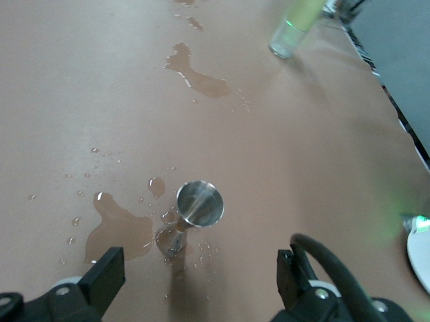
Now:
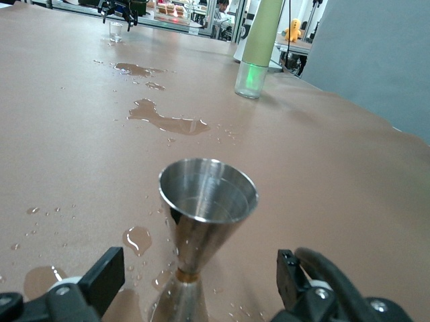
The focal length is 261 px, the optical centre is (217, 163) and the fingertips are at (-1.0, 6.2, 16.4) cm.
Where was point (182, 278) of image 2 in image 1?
[178, 228]
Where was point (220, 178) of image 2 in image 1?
[211, 193]
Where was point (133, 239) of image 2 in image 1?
[153, 186]
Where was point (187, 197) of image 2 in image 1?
[189, 195]
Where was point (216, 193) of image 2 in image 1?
[207, 199]
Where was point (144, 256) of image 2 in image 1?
[159, 199]
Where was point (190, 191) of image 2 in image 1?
[192, 193]
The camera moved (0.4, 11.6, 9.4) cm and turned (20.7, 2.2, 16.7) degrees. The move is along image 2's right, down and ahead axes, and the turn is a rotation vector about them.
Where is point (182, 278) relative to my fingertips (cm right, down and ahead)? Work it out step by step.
Same point in image 1: (178, 228)
Lens distortion: small
Corrected for the turn = (178, 228) rotated by (-20.7, -2.2, -16.7) degrees = (199, 356)
Disparity in y = 356 - 278 = 78 px
Pixels from centre = 356 - 163 = 193 px
Depth = (focal length * move down - pixels from centre * move ahead) / disparity = (261 * 11.6 - 193 * 9.4) / 78 = (3027.6 - 1814.2) / 78 = 1213.4 / 78 = 15.6 cm
Right of the camera = (x - centre x) * depth / focal length = (182 - 217) * 15.6 / 261 = -2.1 cm
Down from the camera = (y - centre y) * depth / focal length = (278 - 163) * 15.6 / 261 = 6.9 cm
Offset = (right, down, depth) - fingertips = (-2.1, 6.9, 15.6) - (-1.0, 6.2, 16.4) = (-1.1, 0.7, -0.8) cm
Between the fingers? yes
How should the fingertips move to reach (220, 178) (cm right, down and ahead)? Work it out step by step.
Same point in image 1: (211, 193)
Lens distortion: small
Corrected for the turn = (211, 193) rotated by (-20.7, -2.2, -16.7) degrees = (225, 298)
Disparity in y = 298 - 178 = 120 px
Pixels from centre = 298 - 163 = 135 px
Depth = (focal length * move down - pixels from centre * move ahead) / disparity = (261 * 11.6 - 135 * 9.4) / 120 = (3027.6 - 1269) / 120 = 1758.6 / 120 = 14.7 cm
Right of the camera = (x - centre x) * depth / focal length = (220 - 217) * 14.7 / 261 = 0.2 cm
Down from the camera = (y - centre y) * depth / focal length = (178 - 163) * 14.7 / 261 = 0.8 cm
Offset = (right, down, depth) - fingertips = (0.2, 0.8, 14.7) - (-1.0, 6.2, 16.4) = (1.2, -5.4, -1.7) cm
Between the fingers? no
